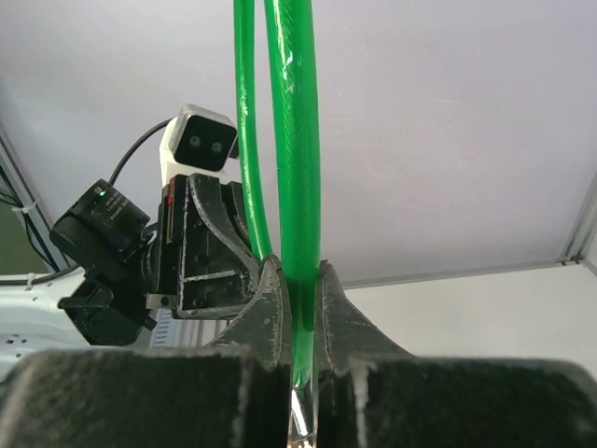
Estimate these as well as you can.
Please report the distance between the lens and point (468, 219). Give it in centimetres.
77.5 centimetres
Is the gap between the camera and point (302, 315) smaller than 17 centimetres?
yes
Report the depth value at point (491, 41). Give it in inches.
22.9 inches
